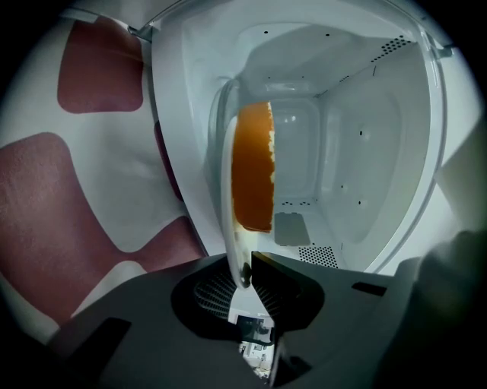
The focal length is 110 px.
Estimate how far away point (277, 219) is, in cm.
26.7
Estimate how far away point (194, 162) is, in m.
0.069
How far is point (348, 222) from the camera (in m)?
0.180
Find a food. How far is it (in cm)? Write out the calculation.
Location: (253, 158)
Opposite edges: (231, 167), (274, 167)
Size in the image = 274 - 231 = 43 px
Physical size ~ 2.4 cm
Distance from the camera = focal length * physical size / size in the image = 110 * 2.4 / 43 = 6.1 cm
